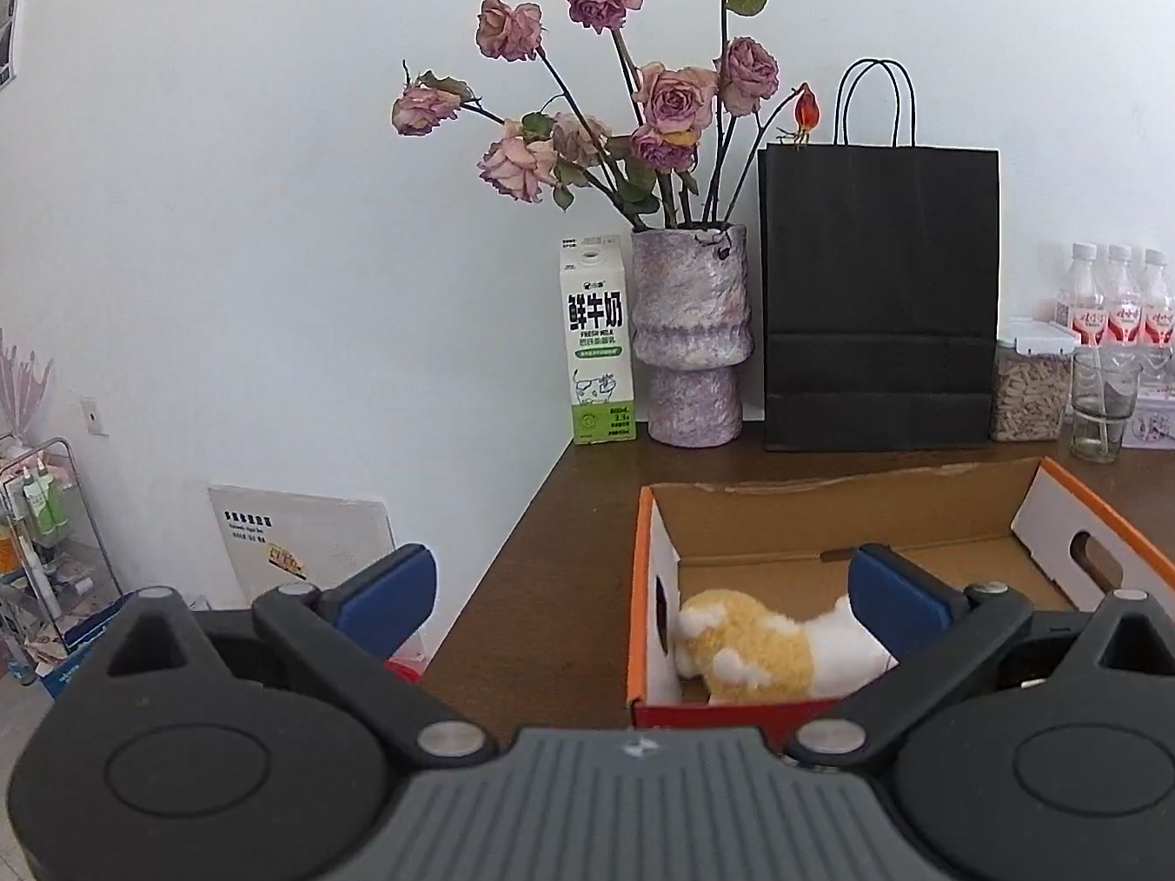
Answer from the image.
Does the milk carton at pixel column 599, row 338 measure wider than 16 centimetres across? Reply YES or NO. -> NO
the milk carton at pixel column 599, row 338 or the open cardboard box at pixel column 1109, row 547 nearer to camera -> open cardboard box
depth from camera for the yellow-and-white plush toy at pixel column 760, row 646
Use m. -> 0.313
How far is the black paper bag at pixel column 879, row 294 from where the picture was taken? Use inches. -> 25.6
